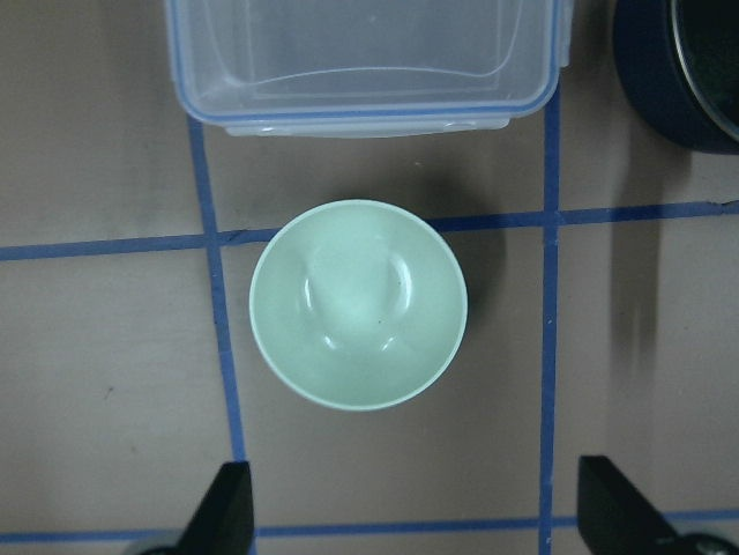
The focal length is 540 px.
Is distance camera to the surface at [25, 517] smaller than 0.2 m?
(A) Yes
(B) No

(B)

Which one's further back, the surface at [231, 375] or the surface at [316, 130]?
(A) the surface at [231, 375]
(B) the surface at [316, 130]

(A)

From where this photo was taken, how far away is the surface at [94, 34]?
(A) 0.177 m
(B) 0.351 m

(B)

